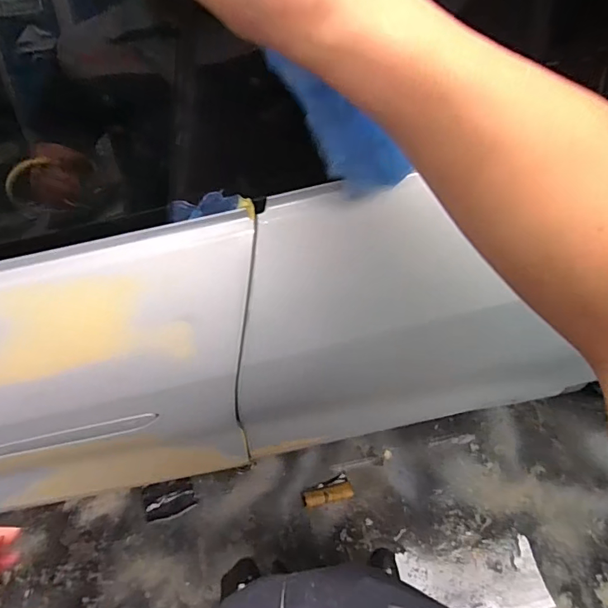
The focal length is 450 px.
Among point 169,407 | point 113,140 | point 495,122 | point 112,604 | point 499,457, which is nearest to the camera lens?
point 495,122

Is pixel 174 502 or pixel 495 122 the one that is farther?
pixel 174 502

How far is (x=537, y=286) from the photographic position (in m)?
0.22

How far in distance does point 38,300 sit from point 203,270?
15.1 centimetres

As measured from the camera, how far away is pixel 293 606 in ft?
0.95

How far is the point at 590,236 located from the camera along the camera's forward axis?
0.18 meters

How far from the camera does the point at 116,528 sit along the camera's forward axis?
1255 mm

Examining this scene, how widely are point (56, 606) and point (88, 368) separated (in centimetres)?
117.4

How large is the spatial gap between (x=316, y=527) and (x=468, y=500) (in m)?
0.46

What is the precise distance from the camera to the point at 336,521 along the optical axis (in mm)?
1274

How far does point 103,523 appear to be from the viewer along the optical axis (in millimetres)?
1262

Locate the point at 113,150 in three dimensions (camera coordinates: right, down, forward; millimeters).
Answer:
(-316, -254, 740)

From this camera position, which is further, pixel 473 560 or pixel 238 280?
pixel 473 560

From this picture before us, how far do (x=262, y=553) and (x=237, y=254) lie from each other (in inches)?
45.19

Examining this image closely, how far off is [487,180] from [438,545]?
1.34 m

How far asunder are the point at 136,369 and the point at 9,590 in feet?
3.98

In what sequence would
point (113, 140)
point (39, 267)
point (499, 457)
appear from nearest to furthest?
point (39, 267) < point (113, 140) < point (499, 457)

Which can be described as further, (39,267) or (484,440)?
(484,440)

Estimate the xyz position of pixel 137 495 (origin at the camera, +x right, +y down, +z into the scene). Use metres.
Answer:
(-0.479, 0.551, 1.285)

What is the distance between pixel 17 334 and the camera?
41.8cm

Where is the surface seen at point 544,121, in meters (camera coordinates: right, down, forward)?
(0.100, -0.076, 0.186)

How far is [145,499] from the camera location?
127.1 cm

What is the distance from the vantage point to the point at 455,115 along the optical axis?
7.64 inches
